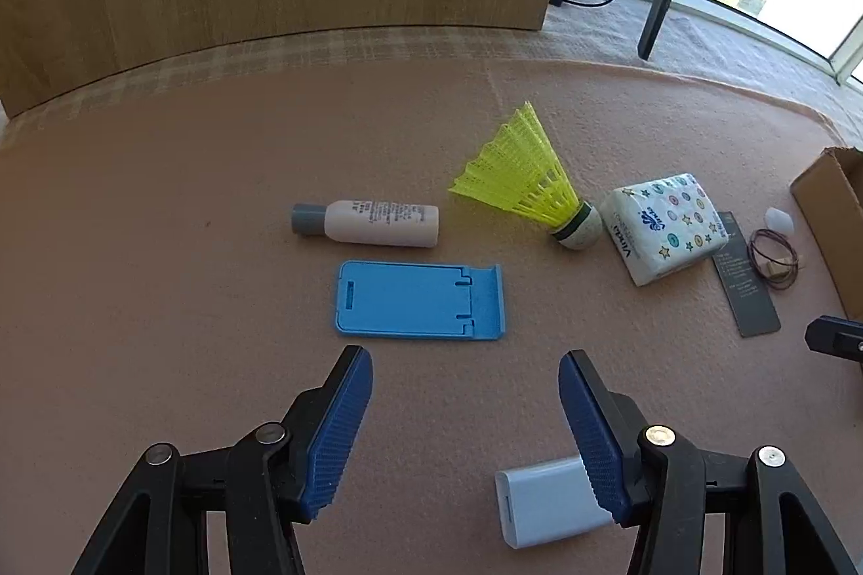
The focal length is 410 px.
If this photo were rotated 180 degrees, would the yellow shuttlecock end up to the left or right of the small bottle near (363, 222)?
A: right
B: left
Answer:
B: left
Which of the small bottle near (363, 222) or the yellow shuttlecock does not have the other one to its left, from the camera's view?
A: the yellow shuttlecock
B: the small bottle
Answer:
B: the small bottle
